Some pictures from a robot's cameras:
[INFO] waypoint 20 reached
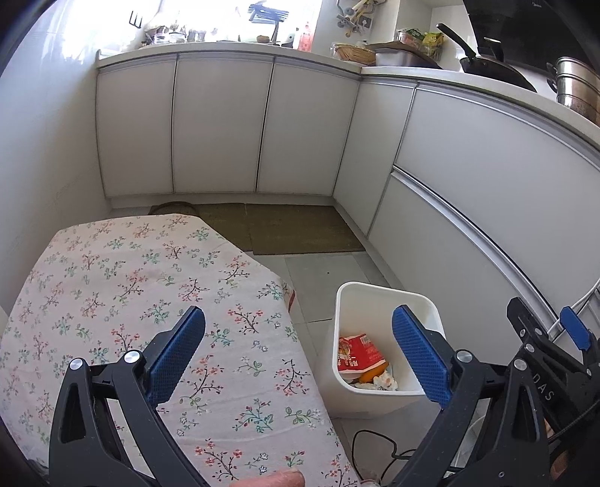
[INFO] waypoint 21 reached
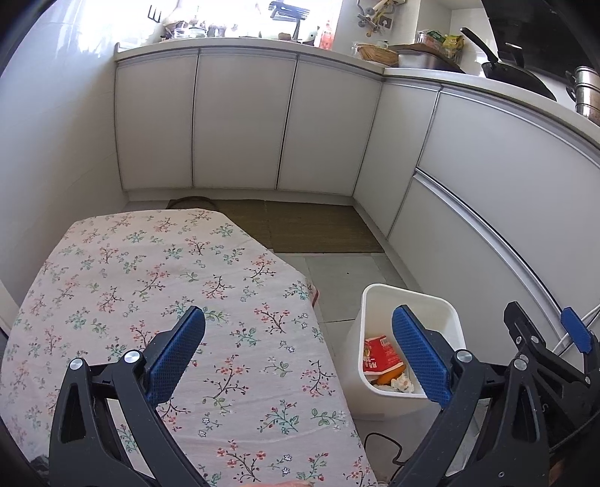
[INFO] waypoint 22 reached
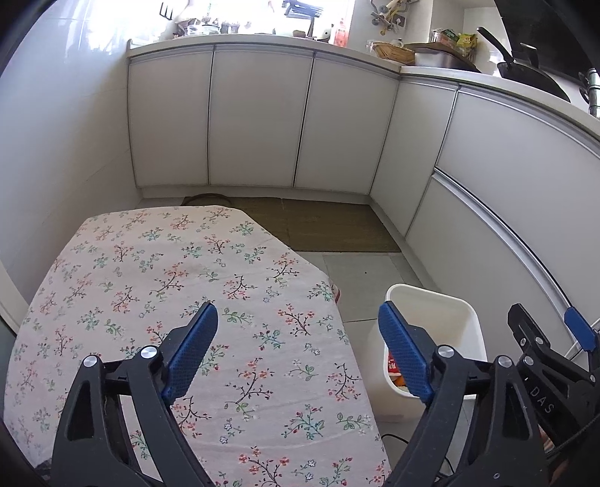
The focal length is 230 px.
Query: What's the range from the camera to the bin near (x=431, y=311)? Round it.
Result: The bin near (x=431, y=311) sits about 41 centimetres away.
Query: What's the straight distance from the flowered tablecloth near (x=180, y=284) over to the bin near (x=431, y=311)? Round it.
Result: Roughly 48 centimetres in a straight line.
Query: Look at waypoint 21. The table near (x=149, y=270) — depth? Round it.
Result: 35 centimetres.
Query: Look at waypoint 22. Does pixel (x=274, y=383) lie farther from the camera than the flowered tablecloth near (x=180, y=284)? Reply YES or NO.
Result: NO
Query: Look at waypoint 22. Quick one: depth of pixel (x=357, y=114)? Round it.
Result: Looks like 87 centimetres.
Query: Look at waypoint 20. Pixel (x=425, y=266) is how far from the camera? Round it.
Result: 60 centimetres from the camera.
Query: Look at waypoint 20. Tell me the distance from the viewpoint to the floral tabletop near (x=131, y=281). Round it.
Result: It's roughly 33 centimetres from the lens.
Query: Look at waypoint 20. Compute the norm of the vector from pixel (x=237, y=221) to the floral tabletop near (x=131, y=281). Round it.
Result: Just about 69 centimetres.
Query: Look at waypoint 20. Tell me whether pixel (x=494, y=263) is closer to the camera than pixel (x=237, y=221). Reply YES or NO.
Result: YES
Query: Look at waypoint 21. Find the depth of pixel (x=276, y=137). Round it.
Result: About 91 centimetres from the camera.
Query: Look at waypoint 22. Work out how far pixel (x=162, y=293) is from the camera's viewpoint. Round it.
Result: The depth is 31 centimetres.
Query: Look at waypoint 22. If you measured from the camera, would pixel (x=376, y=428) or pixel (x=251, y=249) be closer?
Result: Going with pixel (x=376, y=428).
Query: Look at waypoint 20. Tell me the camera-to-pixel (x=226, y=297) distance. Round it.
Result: Close to 36 centimetres.
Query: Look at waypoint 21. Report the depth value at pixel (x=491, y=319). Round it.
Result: Estimated at 40 centimetres.
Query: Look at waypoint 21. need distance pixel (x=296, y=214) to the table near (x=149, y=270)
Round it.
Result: They're about 80 centimetres apart.
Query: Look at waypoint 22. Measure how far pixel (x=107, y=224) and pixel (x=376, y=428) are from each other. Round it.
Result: I'd say 65 centimetres.
